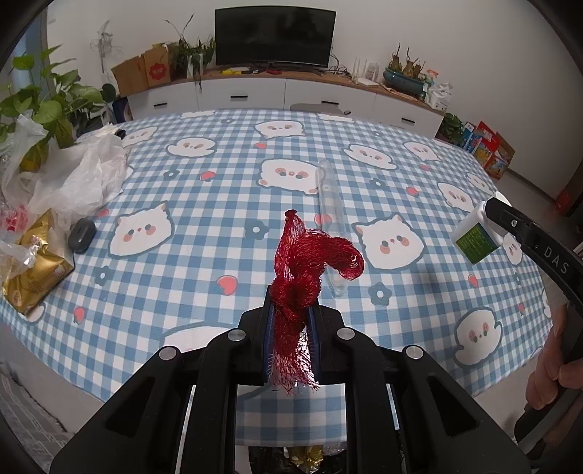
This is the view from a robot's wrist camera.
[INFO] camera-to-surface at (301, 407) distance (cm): 16.3
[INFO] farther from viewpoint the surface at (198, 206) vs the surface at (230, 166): surface at (230, 166)
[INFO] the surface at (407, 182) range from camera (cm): 36.1
